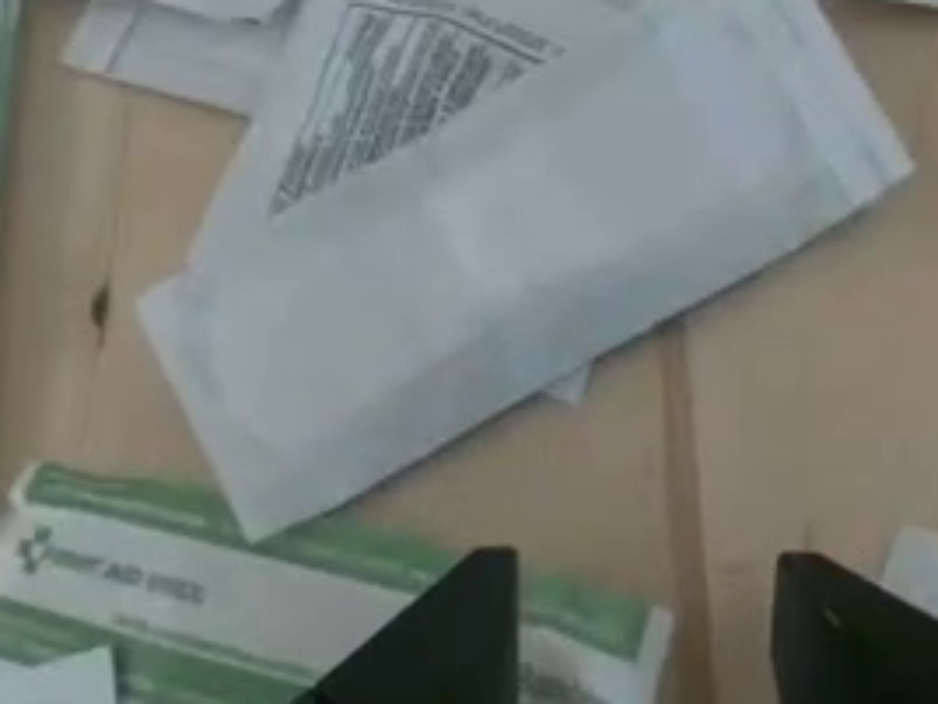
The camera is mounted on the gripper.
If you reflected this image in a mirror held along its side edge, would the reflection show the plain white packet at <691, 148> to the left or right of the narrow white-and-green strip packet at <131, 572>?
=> left
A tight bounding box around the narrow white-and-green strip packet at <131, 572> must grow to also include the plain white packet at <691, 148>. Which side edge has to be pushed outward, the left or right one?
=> right
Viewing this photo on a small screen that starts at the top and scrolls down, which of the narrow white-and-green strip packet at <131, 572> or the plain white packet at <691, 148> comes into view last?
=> the narrow white-and-green strip packet
